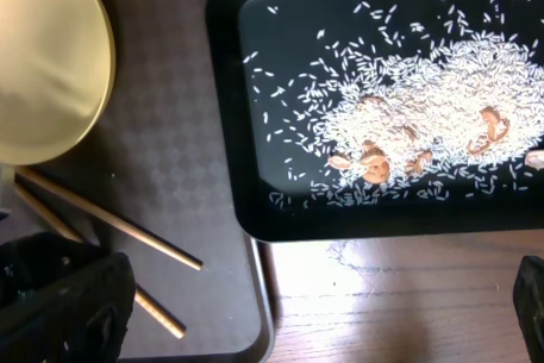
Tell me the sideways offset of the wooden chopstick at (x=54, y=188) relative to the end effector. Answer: 23.1 centimetres left
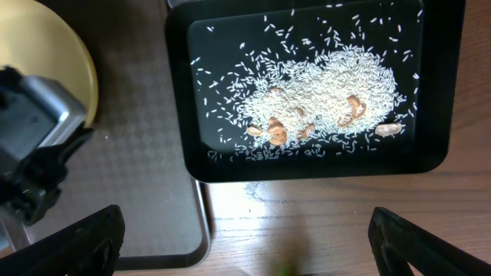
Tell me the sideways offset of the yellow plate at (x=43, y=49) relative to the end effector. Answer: 23.7 centimetres left
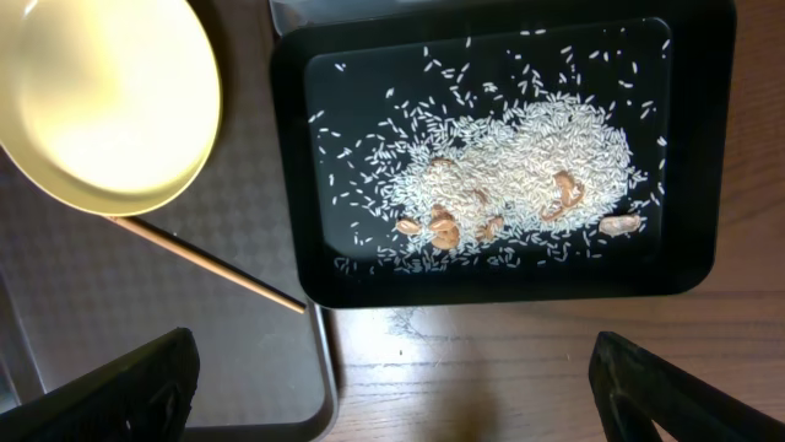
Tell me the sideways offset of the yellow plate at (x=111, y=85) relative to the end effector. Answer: 21.2 centimetres left
